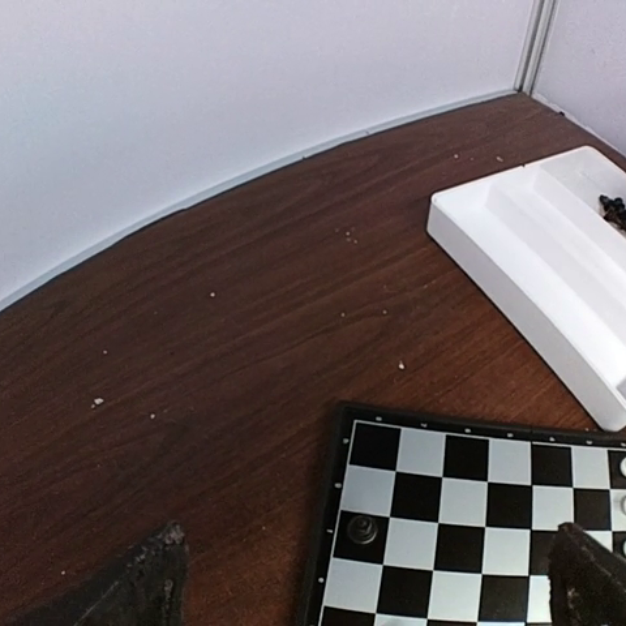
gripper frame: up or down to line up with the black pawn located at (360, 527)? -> Down
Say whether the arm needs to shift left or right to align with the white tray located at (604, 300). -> Right
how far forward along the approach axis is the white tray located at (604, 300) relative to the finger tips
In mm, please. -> Approx. 283 millimetres
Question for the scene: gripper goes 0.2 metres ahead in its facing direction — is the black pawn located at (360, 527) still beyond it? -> No
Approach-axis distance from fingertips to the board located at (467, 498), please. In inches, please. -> Approx. 5.4 inches
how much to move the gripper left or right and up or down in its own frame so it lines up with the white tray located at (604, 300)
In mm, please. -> Right by 218 millimetres; down by 43 millimetres
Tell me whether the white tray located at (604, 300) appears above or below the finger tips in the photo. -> Above
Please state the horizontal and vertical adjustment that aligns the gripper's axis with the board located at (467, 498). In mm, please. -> Right by 65 millimetres; down by 128 millimetres
